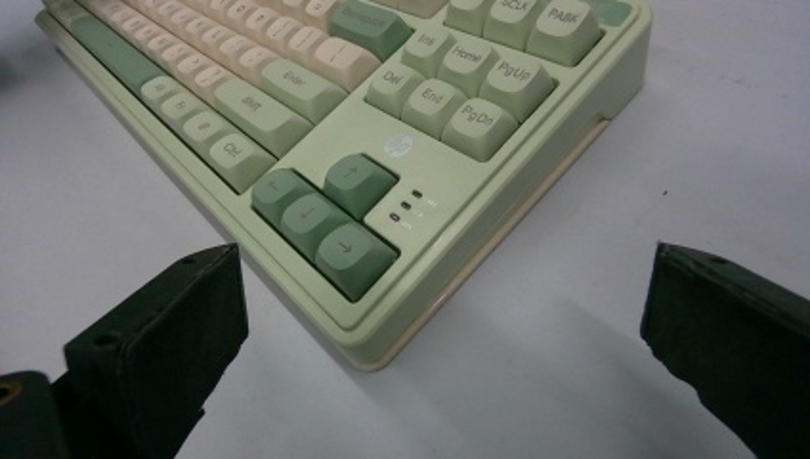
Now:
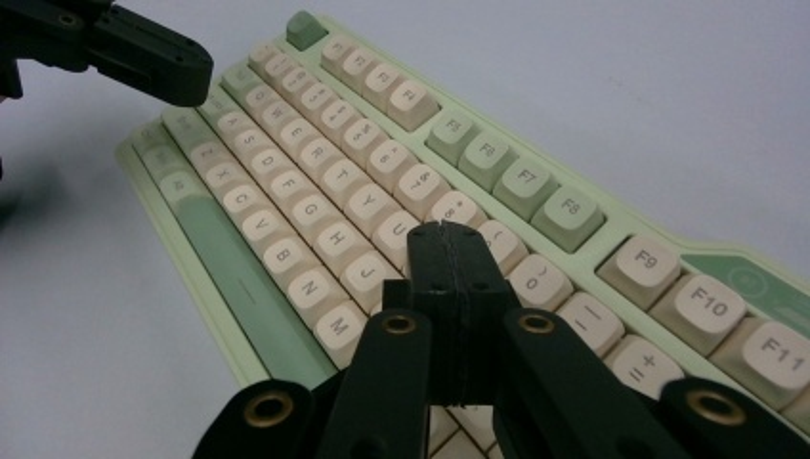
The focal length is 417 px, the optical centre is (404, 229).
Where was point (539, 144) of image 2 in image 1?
out of view
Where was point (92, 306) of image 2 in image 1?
[26, 116]
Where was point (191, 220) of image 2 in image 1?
[86, 33]
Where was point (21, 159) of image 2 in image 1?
out of view
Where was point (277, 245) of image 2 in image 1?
[139, 27]
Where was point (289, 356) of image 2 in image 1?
[137, 71]
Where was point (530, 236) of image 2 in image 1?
out of view
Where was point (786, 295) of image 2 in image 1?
out of view
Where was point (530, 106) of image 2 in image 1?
out of view
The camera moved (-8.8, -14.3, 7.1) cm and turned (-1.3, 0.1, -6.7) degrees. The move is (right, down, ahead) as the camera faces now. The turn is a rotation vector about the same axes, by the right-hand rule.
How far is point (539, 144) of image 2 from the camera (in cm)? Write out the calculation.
Match in image 1: out of view, so can't triangulate
Depth ~ 20.6 cm
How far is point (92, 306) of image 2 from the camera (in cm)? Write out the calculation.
Match in image 1: (26, 116)
Lens distortion: small
With the camera's turn undone = (26, 116) rotated by (1.3, -0.1, 6.7) degrees = (38, 62)
Shift in y = 62 - 306 = -244 px
Pixels from centre = 62 - 229 = -167 px
Depth = (focal length * move down - pixels from centre * move ahead) / shift = (417 * (-14.3) - (-167) * 7.1) / (-244) = (-5963.1 - (-1185.7)) / (-244) = -4777.4 / (-244) = 19.6 cm
